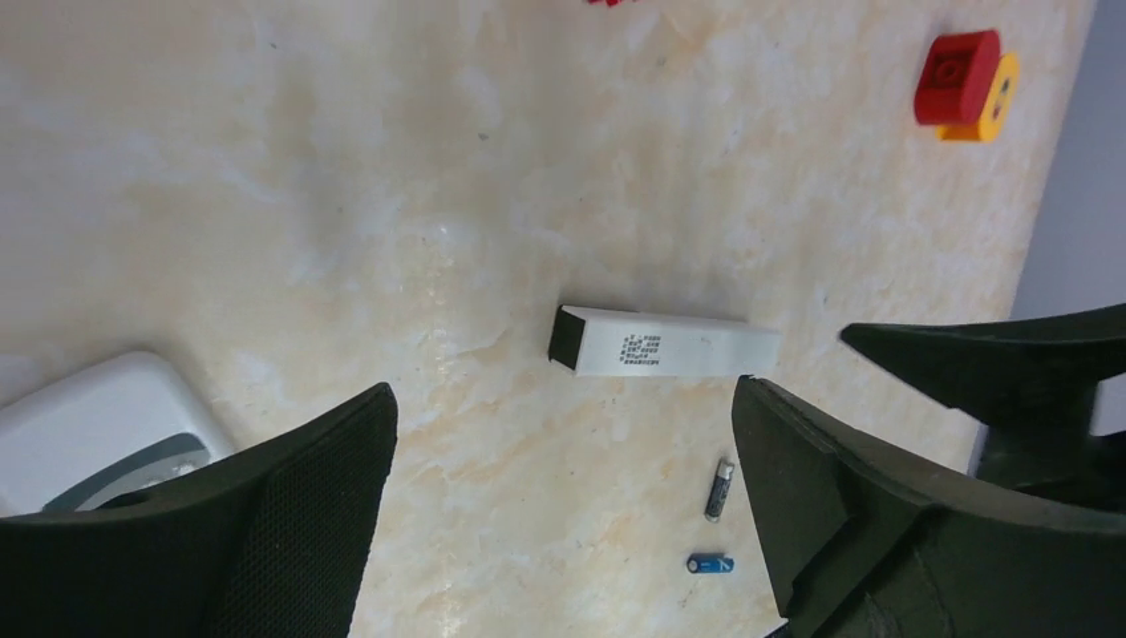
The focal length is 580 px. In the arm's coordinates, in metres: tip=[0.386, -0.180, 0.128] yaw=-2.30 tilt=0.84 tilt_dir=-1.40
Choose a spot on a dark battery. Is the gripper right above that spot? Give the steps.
Dark battery: at (725, 471)
Going straight down, the gripper lands at: (419, 310)
Error right in the picture ≈ 0.202 m
Error up in the picture ≈ -0.137 m
Picture right, in the arm's axes = (cos(yaw), sin(yaw)) = (cos(-2.30), sin(-2.30)) = (-0.666, -0.746)
Picture up, in the arm's axes = (-sin(yaw), cos(yaw)) = (0.746, -0.666)
Move = error right · picture right + error up · picture up = 0.202 · (-0.666, -0.746) + (-0.137) · (0.746, -0.666) = (-0.237, -0.059) m
Goal = tip + move = (0.386, -0.180) + (-0.237, -0.059) = (0.149, -0.239) m
Length of the move = √((-0.237)² + (-0.059)²) = 0.244 m
Lined up (within 0.02 m)? 0.244 ≥ 0.02, so no
